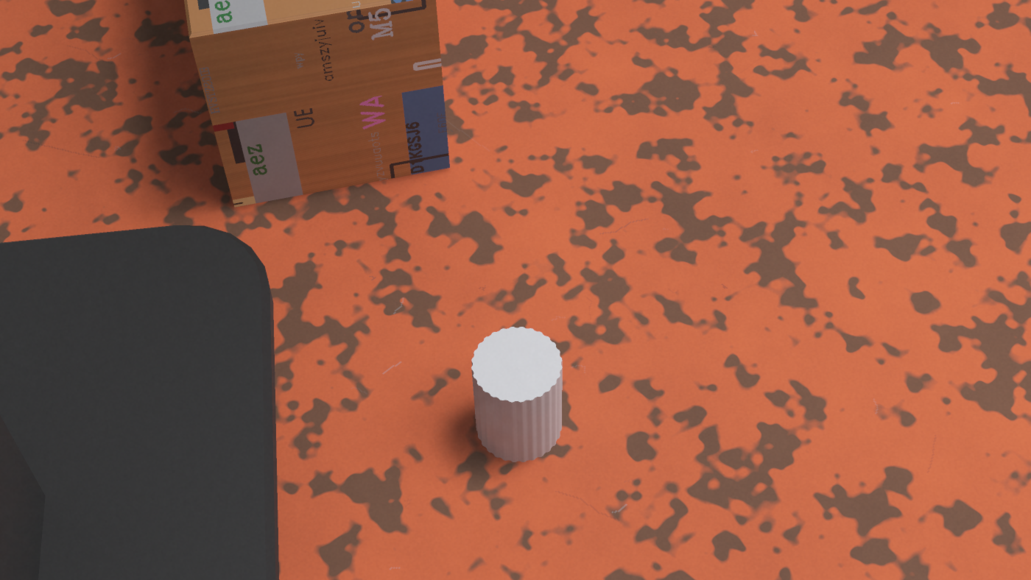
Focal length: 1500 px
**Question:** Quick check: how far is the cap at (518, 394) from pixel (909, 285)?
**Answer:** 12.0 centimeters

**Question:** From the camera, how far is pixel (119, 319)?
**Answer:** 39.1 centimeters

**Question:** Depth estimate for the cap at (518, 394), please.
**Answer:** 35.3 centimeters

**Question:** So how far away from us is pixel (493, 371) in this picture?
**Answer:** 35.7 centimeters

